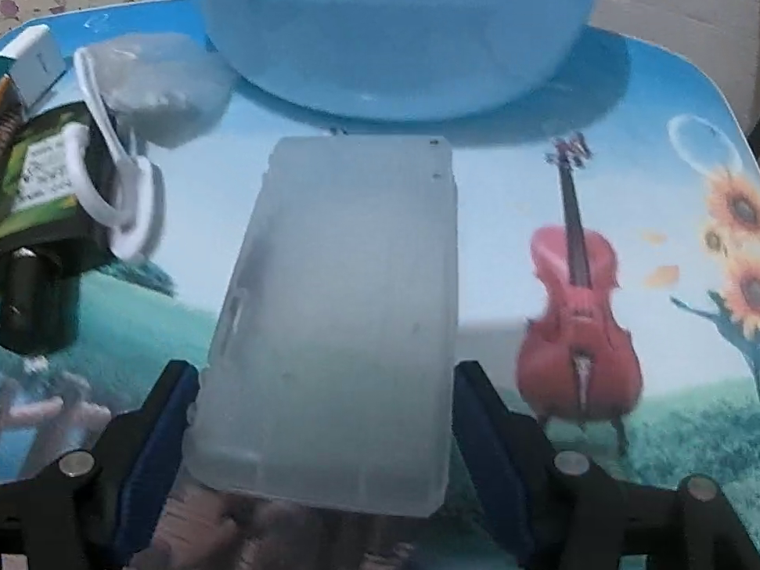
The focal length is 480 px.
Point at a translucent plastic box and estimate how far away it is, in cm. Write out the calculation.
Position in the image: (331, 358)
Edge pixels: (223, 307), (455, 330)
Apparent size = sqrt((455 - 223)^2 + (330 - 307)^2) = 233 px
True size: about 6.1 cm
Distance = focal length * true size / apparent size = 480 * 6.1 / 233 = 12.6 cm
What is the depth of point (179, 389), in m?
0.098
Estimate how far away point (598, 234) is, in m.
0.161
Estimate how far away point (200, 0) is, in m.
0.166
